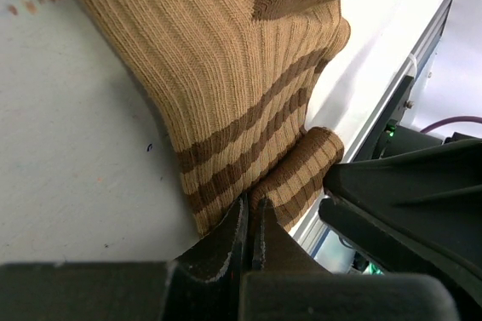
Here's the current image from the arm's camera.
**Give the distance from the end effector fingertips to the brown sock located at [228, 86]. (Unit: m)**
Approximately 0.067 meters.

